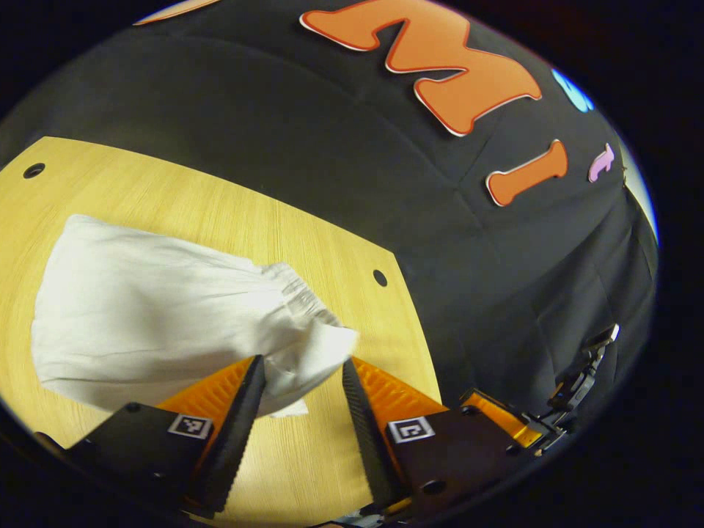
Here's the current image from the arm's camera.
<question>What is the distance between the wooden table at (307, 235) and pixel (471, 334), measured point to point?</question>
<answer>80.1 centimeters</answer>
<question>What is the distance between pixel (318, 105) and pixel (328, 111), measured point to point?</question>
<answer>2.0 centimeters</answer>
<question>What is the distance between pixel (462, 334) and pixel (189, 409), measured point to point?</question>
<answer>99.4 centimeters</answer>
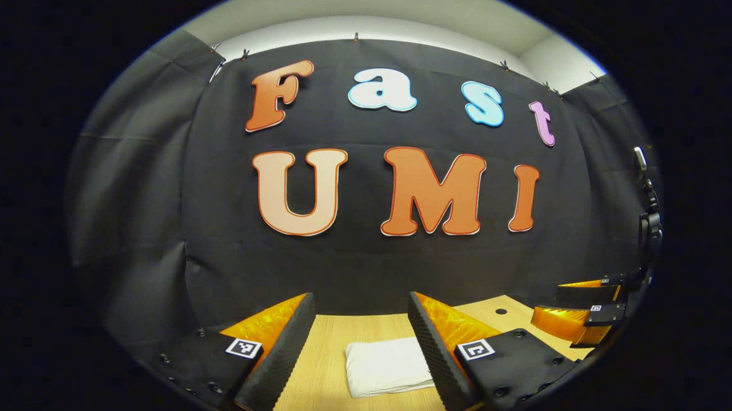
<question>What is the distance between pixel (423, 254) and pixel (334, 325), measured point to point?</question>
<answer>40.6 centimeters</answer>
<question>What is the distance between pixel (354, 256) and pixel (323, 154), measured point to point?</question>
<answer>37.3 centimeters</answer>
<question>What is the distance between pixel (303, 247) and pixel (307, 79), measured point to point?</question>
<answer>65.0 centimeters</answer>
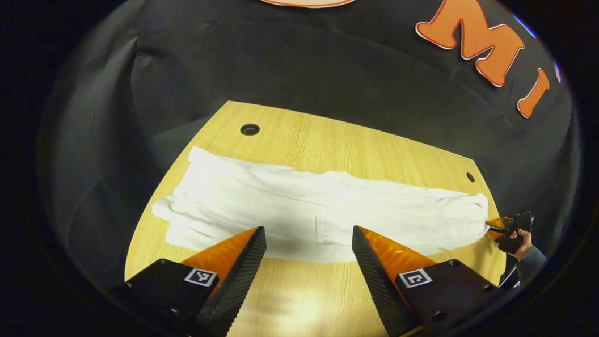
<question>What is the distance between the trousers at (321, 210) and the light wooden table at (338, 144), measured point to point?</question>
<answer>23.0 centimeters</answer>
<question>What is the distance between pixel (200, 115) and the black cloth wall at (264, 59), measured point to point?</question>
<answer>27.2 centimeters</answer>
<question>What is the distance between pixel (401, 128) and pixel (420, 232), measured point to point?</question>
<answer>37.5 centimeters</answer>
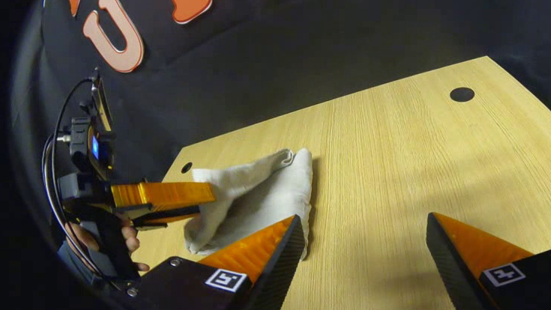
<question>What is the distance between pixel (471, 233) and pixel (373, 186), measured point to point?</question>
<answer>28.4 centimeters</answer>
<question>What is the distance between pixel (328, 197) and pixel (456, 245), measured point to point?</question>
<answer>32.6 centimeters</answer>
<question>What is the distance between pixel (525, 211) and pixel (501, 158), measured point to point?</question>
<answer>11.1 centimeters</answer>
